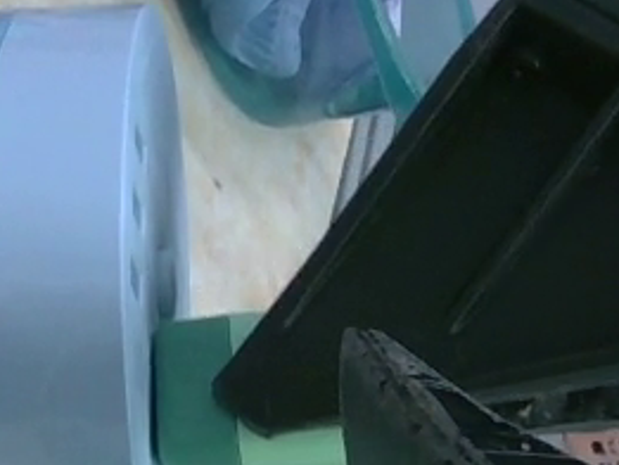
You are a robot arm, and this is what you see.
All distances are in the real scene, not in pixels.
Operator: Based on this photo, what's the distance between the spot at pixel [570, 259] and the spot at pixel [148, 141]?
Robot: ~71 mm
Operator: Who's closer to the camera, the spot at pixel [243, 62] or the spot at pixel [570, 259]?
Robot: the spot at pixel [570, 259]
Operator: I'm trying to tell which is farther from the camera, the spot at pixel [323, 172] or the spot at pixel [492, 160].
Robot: the spot at pixel [323, 172]
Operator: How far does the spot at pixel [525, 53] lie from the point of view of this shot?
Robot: ~172 mm
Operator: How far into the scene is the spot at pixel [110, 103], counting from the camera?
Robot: ~157 mm
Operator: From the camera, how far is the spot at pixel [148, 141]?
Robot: ~177 mm
